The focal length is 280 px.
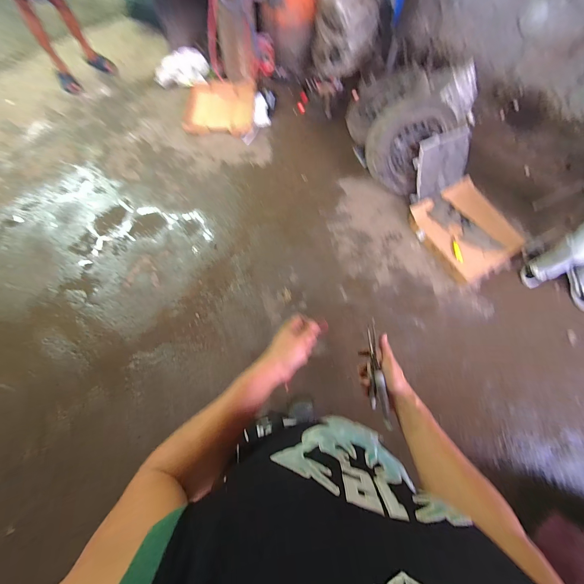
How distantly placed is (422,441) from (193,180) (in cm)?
204.6

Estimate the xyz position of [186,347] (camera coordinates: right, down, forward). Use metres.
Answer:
(-0.592, 0.313, 1.564)

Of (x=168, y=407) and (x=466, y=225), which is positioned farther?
(x=466, y=225)

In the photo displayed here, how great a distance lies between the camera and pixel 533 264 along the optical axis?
1.796m

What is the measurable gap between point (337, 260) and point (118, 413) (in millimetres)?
1563

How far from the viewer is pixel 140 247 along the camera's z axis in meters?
1.766

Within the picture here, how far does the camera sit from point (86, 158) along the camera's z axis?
2.028m

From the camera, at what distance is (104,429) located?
152.8 centimetres

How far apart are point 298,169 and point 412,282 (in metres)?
1.153

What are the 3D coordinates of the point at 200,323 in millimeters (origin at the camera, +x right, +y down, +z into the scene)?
(-531, 185, 1620)

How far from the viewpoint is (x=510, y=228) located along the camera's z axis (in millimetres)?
1812

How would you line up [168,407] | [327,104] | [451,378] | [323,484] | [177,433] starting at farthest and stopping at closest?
[327,104] → [451,378] → [168,407] → [177,433] → [323,484]

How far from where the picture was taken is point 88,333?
157.7 cm

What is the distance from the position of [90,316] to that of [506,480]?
2.389m

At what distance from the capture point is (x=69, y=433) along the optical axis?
146.4cm

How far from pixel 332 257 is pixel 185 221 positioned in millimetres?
1018

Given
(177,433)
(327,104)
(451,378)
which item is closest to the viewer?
(177,433)

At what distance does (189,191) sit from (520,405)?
96.92 inches

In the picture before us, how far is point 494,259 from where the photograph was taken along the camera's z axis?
6.013 feet

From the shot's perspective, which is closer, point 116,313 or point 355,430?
point 355,430

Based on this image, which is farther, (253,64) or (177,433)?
(253,64)

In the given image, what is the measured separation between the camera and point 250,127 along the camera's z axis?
209.9cm

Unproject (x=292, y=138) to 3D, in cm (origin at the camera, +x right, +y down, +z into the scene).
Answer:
(0.8, -118.7, 215.1)
